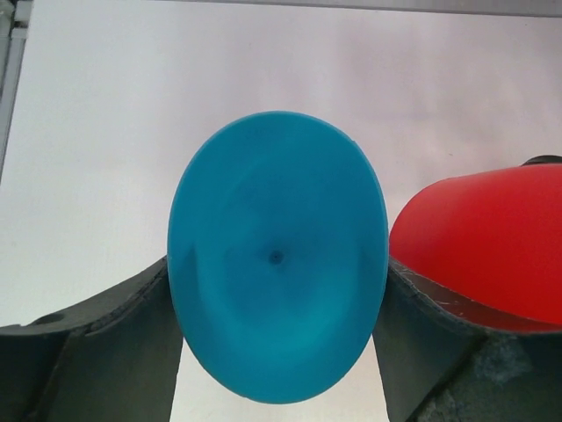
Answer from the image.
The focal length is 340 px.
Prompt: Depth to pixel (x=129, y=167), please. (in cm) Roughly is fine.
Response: 28

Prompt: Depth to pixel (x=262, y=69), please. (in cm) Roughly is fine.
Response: 30

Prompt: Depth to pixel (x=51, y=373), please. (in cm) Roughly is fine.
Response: 6

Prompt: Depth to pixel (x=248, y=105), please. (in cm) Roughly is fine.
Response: 30

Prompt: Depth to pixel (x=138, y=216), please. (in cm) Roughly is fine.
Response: 28

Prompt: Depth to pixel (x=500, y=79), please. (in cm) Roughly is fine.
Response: 31

